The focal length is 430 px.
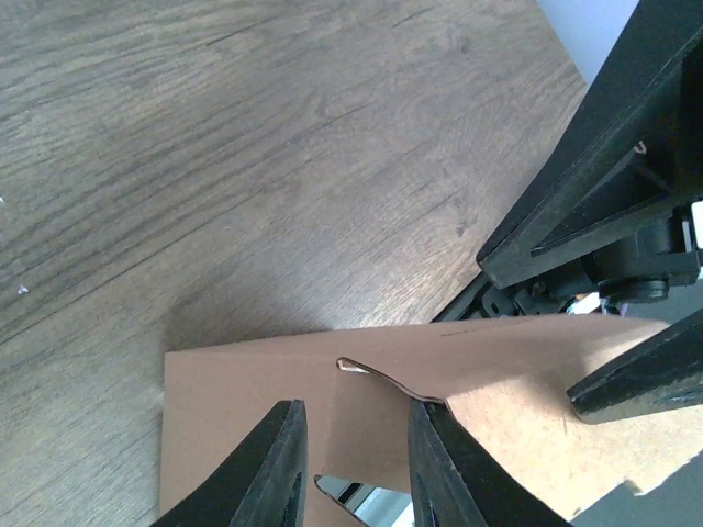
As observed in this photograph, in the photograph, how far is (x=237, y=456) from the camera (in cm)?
6.8

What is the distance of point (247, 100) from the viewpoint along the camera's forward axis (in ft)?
1.161

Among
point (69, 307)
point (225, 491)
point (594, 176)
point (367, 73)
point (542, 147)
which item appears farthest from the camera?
point (542, 147)

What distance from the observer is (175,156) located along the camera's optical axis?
321 millimetres

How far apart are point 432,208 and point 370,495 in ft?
0.838

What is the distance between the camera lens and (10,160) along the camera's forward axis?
276mm

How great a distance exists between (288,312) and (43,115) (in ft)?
0.709

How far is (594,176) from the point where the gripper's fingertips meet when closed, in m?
0.084

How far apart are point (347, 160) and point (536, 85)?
0.942ft

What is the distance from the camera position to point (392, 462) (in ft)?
0.361

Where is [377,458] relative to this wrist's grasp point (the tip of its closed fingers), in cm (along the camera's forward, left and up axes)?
(1.7, -0.5, -1.5)

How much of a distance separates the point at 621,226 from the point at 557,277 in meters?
0.303

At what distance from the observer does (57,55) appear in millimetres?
300

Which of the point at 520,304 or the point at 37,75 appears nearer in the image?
the point at 37,75

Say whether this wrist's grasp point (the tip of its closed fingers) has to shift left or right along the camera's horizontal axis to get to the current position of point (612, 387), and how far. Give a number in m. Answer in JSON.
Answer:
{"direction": "right", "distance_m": 0.055}

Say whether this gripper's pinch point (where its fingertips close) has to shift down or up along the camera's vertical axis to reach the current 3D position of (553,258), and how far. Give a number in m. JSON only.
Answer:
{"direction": "up", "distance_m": 0.037}

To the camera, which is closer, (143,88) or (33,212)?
(33,212)

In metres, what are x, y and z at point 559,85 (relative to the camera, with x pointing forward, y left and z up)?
(0.531, -0.254, 0.227)

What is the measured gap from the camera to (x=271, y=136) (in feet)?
1.170

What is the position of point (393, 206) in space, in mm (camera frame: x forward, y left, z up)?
(395, -35, 55)

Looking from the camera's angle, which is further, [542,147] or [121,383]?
[542,147]

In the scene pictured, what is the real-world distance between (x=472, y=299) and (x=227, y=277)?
22.7 cm

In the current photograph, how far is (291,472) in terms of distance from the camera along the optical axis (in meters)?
0.085

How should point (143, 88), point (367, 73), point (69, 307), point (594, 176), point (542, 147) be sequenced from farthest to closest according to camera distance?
point (542, 147) > point (367, 73) > point (143, 88) > point (69, 307) > point (594, 176)

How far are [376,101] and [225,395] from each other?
31.5 cm

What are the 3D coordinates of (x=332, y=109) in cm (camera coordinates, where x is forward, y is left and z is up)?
(38.6, 2.1, 14.2)

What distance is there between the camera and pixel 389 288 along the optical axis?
37.7cm
